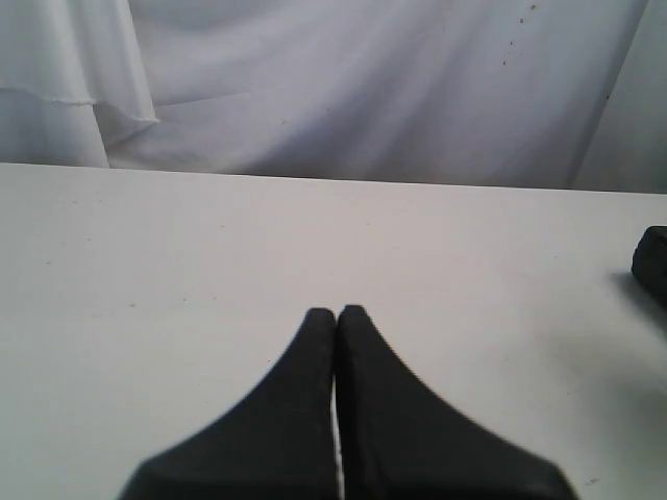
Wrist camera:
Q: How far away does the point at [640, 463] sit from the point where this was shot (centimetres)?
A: 33.2 centimetres.
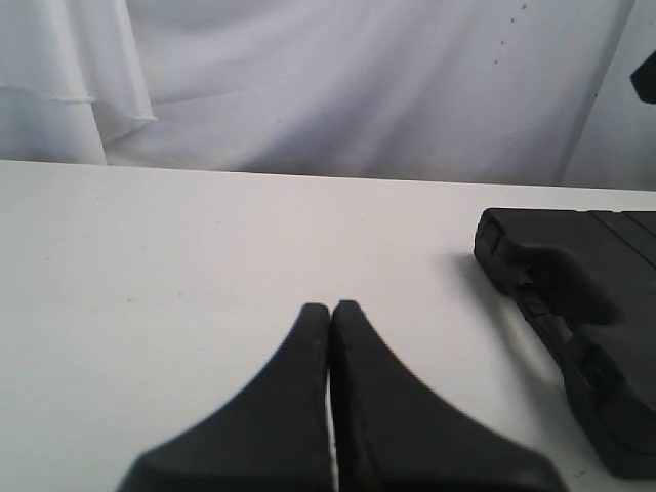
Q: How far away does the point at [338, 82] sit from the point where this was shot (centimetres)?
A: 83.0 centimetres.
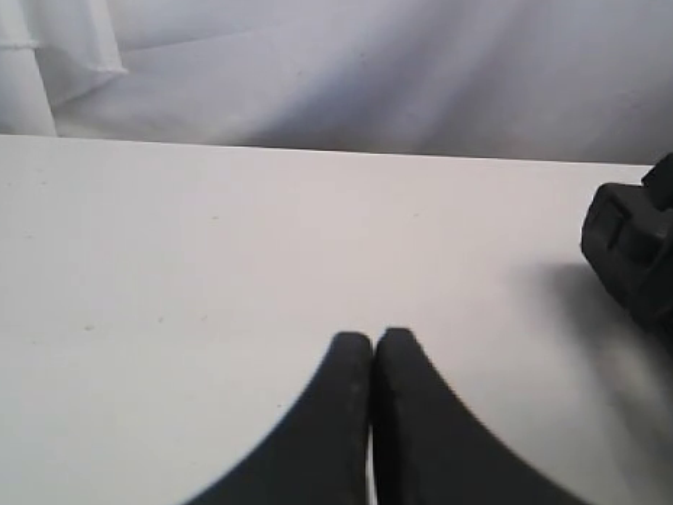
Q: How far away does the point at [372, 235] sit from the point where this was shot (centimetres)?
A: 56.6 centimetres.
